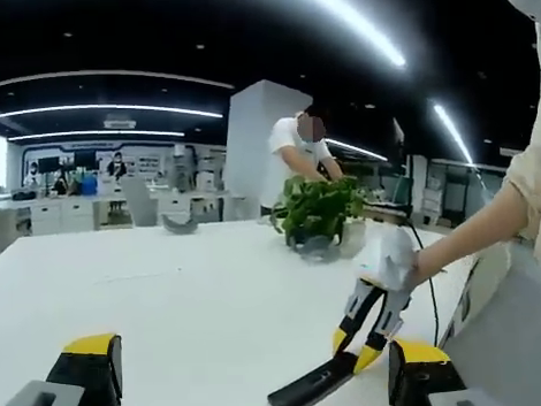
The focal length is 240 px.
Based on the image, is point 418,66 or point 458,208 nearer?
point 418,66

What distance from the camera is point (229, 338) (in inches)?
13.55

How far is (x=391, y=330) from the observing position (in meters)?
0.258

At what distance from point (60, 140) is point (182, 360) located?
5.703 m

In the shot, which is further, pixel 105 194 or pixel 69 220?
pixel 105 194

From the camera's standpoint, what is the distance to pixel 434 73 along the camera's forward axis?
7.364 ft

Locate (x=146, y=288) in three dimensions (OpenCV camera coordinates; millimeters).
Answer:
(-282, 191, 479)

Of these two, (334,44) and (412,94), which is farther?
(412,94)

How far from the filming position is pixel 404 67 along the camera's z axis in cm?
234.8

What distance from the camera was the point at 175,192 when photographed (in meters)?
2.730

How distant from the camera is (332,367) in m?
0.270

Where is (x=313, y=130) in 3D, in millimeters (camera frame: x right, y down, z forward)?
(293, -491, 1578)

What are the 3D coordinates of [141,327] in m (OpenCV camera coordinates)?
(-0.222, 0.211, 0.335)

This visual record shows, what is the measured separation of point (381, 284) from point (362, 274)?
29mm

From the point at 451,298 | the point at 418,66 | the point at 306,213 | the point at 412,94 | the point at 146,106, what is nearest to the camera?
the point at 451,298

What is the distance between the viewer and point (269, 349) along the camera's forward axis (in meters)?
0.327

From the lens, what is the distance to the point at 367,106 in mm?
3641

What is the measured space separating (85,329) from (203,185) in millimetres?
3464

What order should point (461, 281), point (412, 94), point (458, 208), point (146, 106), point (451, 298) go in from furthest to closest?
point (458, 208), point (146, 106), point (412, 94), point (461, 281), point (451, 298)

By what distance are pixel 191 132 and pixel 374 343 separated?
5.256m

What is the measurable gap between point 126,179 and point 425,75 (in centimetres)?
348.9

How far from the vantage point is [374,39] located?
2015mm

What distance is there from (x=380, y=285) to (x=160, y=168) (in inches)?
203.69
